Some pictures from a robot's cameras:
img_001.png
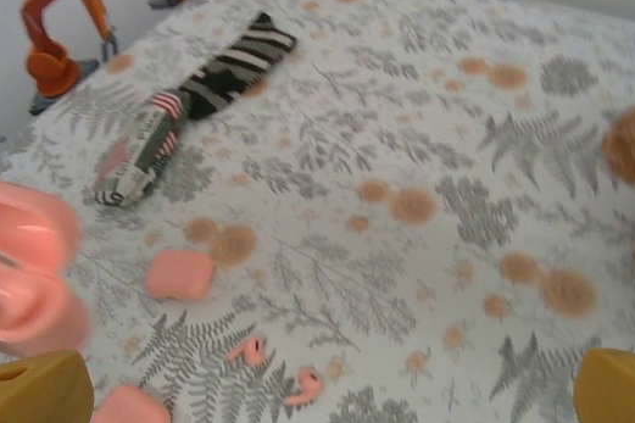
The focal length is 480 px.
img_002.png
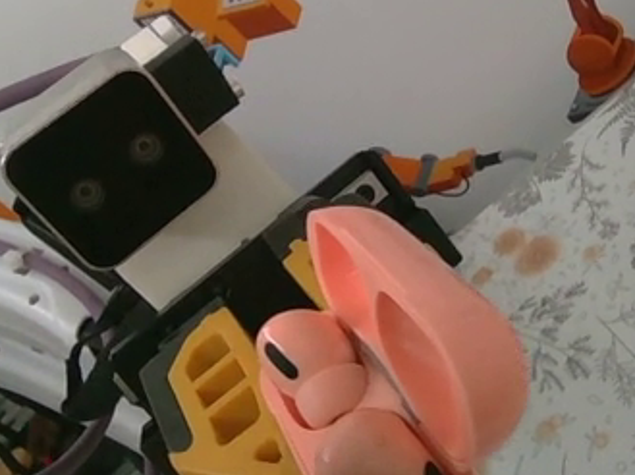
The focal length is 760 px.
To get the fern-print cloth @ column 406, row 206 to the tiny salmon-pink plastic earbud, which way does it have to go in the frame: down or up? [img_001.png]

Down

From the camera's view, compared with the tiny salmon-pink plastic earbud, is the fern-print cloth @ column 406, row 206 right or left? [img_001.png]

Right

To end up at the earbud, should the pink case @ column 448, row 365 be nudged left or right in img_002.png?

Left

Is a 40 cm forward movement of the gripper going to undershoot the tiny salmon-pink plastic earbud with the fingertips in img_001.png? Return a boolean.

False

